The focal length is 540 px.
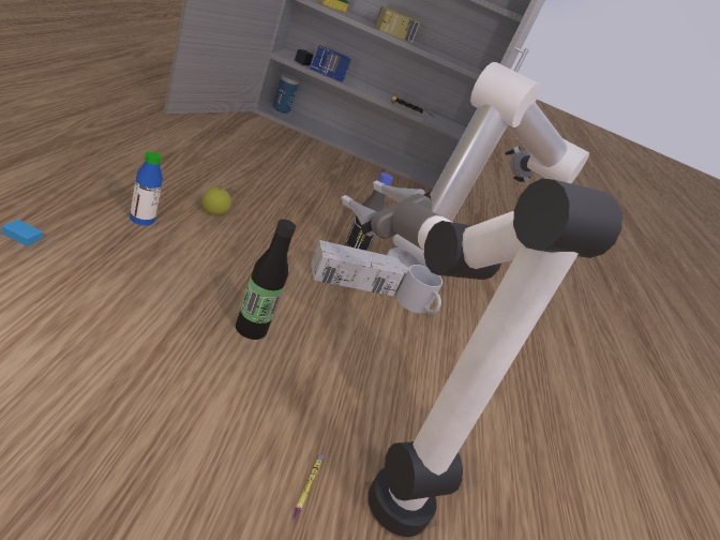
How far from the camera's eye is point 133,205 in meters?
1.11

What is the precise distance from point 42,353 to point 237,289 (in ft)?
1.22

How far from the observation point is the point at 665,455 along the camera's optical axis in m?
1.14

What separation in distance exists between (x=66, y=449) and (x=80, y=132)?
95.3 cm

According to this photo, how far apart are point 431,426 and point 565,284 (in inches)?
45.40

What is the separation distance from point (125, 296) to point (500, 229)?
2.175 feet

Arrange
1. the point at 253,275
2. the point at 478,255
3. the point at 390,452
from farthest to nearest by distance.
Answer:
the point at 253,275
the point at 390,452
the point at 478,255

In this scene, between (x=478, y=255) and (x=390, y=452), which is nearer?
(x=478, y=255)

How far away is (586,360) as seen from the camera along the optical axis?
53.16 inches

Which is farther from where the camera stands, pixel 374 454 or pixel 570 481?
pixel 570 481

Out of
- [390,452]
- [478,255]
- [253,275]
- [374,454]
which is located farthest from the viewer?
[253,275]

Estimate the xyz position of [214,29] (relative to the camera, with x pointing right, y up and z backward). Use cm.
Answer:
(-43.4, 71.8, -159.9)

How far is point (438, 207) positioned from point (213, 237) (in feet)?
1.70

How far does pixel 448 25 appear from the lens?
1.84 meters

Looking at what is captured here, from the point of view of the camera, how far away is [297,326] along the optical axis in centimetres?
104.5

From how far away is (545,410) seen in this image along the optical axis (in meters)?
1.12

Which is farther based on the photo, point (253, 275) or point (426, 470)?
point (253, 275)

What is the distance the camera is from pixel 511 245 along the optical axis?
0.62 m

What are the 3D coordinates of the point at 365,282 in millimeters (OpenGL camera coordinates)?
(13, -28, -1224)

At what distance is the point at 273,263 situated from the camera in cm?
89.2

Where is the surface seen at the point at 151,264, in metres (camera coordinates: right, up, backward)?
(-0.404, 0.011, -1.037)

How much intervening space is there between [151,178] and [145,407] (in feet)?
1.65

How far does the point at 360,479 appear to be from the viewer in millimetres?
807
